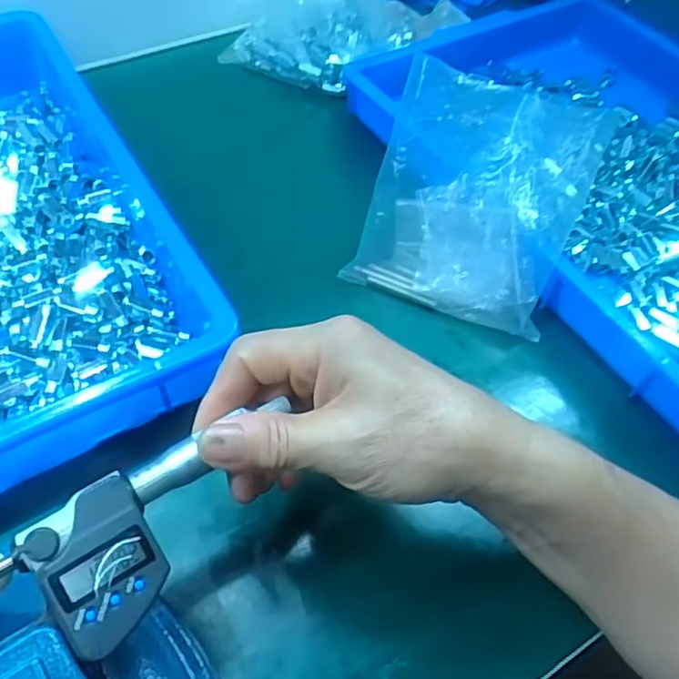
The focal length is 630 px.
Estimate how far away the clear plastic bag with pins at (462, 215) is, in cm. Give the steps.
Edges: (517, 87), (438, 312)
Real size ~ 15.5 cm
Size in the image = sqrt((517 - 438)**2 + (312 - 87)**2) = 238 px
Depth = focal length * real size / size in the image = 630 * 15.5 / 238 = 41.0 cm
